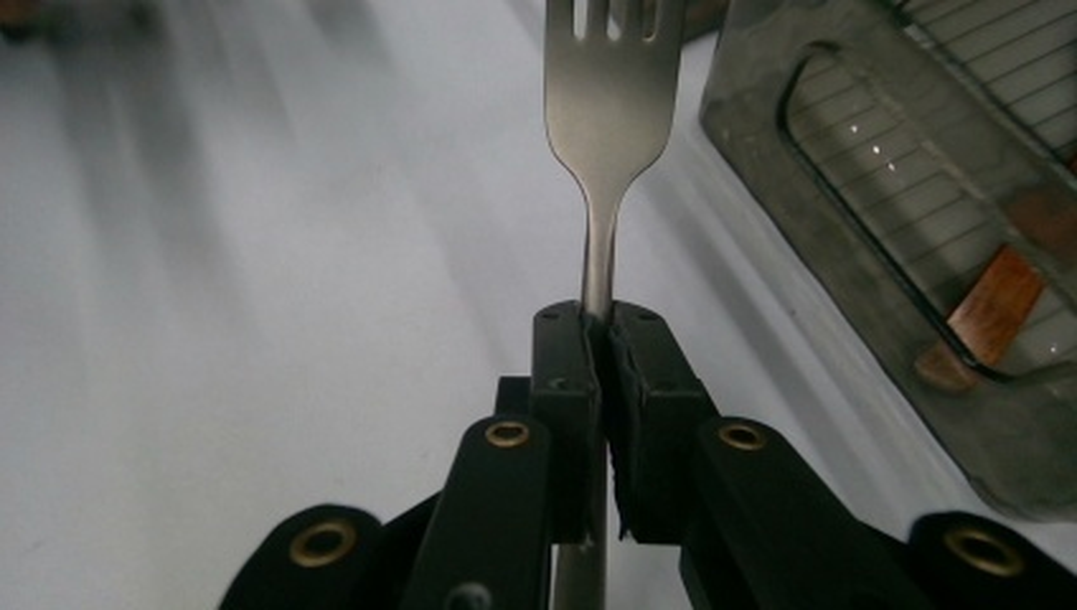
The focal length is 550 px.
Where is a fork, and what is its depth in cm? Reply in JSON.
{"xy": [610, 74], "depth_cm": 8.6}
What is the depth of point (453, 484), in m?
0.06
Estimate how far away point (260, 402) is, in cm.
16.7
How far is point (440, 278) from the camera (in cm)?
17.7
